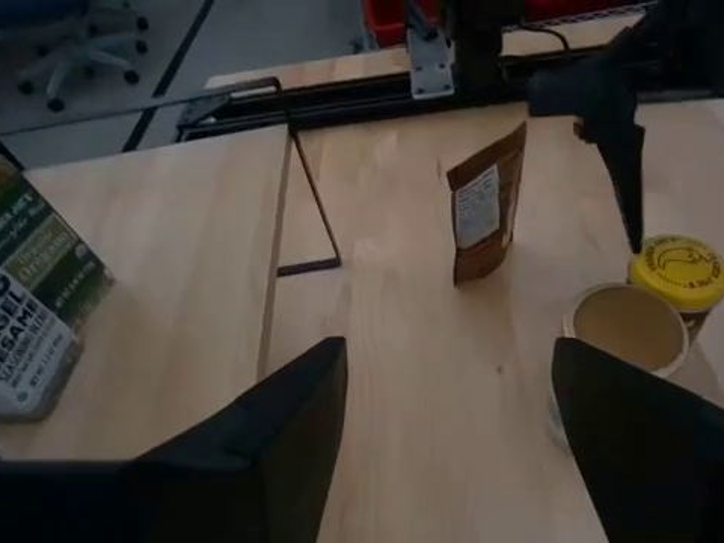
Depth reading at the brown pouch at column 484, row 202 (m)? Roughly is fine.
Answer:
0.35 m
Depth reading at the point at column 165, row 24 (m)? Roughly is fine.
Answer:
3.16 m
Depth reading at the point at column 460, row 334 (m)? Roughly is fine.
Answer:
0.38 m
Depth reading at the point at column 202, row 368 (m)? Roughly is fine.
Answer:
0.22 m
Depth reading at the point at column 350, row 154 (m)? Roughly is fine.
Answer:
0.56 m
